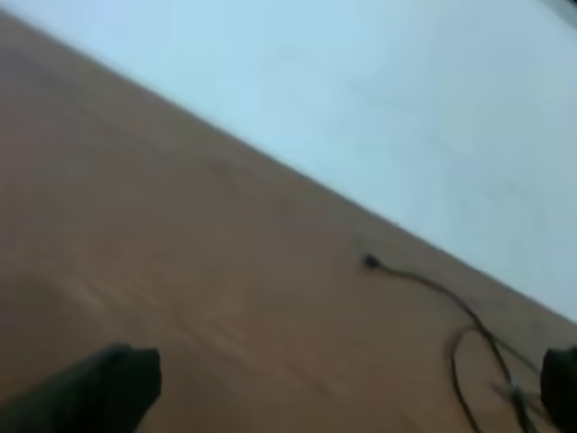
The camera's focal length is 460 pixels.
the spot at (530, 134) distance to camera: 590 mm.
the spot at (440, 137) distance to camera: 605 mm.
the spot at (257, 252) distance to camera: 452 mm.
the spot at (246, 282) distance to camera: 412 mm.
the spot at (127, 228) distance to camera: 392 mm.
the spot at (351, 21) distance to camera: 539 mm.
